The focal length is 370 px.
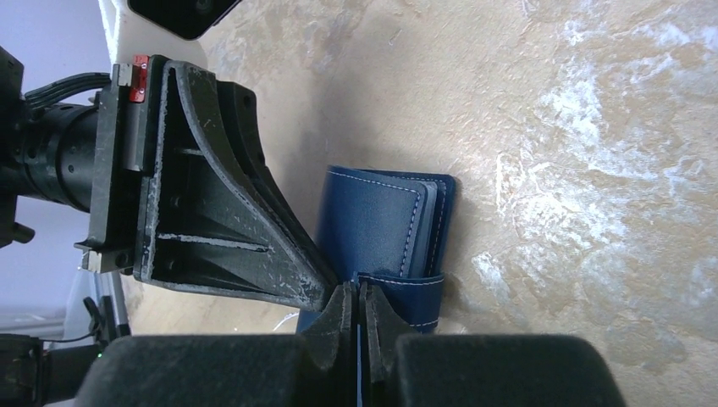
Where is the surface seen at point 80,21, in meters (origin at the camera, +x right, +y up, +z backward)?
(-0.370, 0.242, -0.472)

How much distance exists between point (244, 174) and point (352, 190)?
0.050 metres

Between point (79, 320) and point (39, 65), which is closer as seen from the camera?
point (39, 65)

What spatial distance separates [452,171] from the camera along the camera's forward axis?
165 mm

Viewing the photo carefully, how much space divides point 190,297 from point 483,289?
296 millimetres

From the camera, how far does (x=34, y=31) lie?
0.456m

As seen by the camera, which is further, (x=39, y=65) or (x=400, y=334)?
(x=39, y=65)

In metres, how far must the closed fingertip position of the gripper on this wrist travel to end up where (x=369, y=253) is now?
0.016

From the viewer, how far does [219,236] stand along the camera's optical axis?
167mm

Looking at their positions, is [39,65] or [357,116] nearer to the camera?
[357,116]

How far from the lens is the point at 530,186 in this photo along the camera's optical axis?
0.462ft

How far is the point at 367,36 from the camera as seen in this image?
0.699 ft

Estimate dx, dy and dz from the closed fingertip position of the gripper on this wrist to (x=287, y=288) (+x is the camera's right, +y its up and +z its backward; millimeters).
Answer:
(-33, -9, -15)

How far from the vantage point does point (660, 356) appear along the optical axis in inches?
4.30

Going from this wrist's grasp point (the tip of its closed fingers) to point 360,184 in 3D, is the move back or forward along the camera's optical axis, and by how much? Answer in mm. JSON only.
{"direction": "forward", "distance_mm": 21}

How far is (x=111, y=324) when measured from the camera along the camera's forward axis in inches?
19.62

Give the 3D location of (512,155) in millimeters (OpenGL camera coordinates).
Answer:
(59, 21, -147)

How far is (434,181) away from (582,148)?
5.6 centimetres

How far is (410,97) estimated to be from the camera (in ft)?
0.612

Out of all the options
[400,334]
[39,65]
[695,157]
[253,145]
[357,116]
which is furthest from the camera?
[39,65]

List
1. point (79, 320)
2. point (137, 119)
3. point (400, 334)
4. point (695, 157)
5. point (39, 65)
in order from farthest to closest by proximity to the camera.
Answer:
point (79, 320) → point (39, 65) → point (137, 119) → point (695, 157) → point (400, 334)

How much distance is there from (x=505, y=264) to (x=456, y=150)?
0.178 ft

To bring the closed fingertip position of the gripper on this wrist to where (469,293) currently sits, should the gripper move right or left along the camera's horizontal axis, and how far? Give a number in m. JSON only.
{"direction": "right", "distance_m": 0.045}

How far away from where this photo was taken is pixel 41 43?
46.5cm

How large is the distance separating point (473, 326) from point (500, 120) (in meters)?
0.085

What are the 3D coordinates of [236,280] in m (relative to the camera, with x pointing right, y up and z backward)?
(-0.059, -0.033, -0.169)

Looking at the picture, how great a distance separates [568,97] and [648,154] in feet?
0.112
